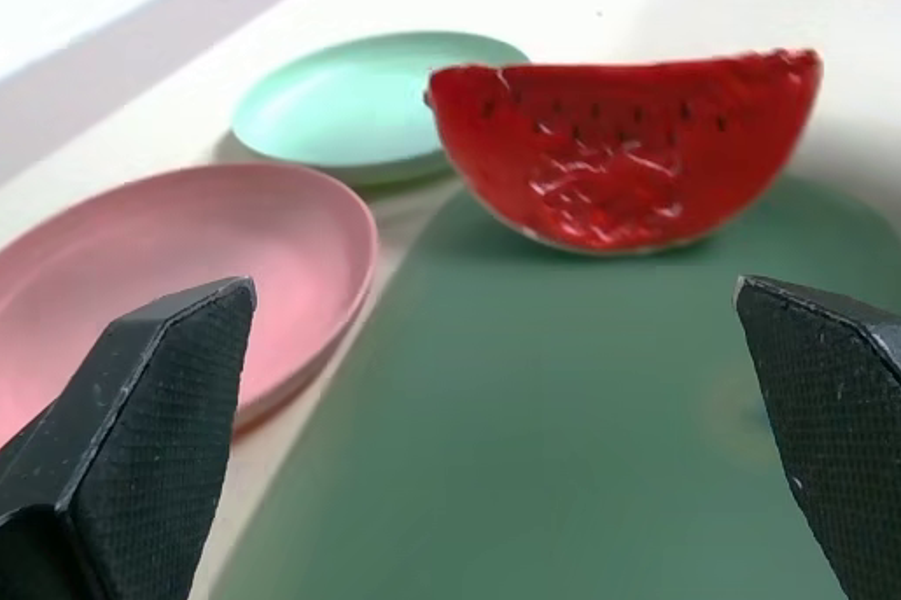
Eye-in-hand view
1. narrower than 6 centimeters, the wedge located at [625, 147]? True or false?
false
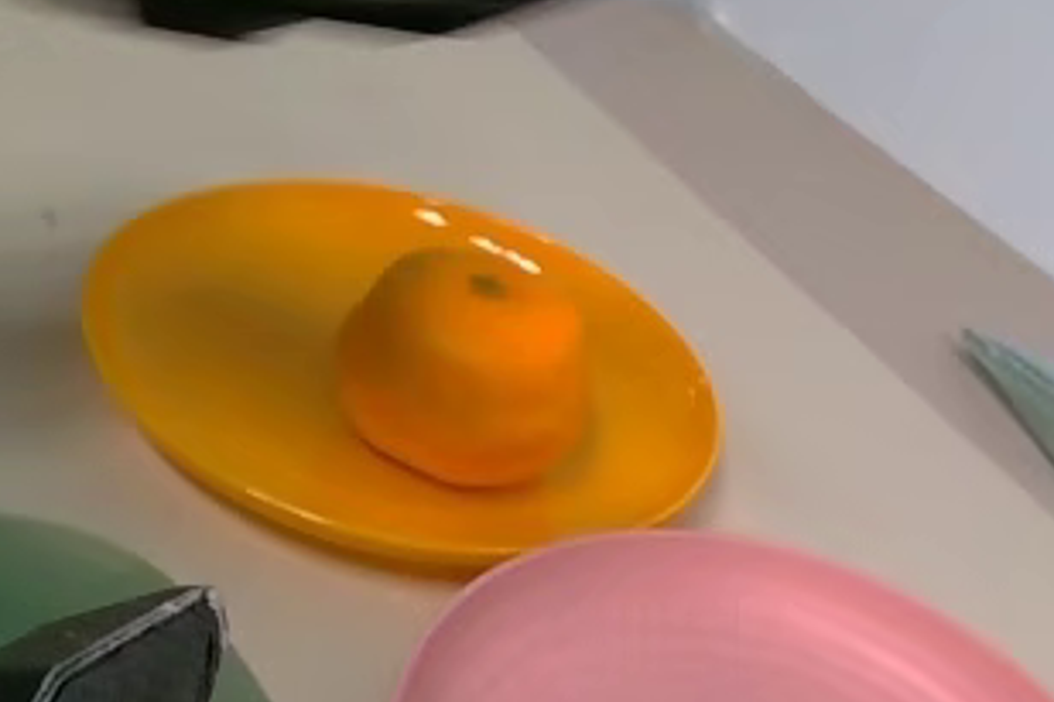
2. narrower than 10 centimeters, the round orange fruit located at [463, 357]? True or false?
true
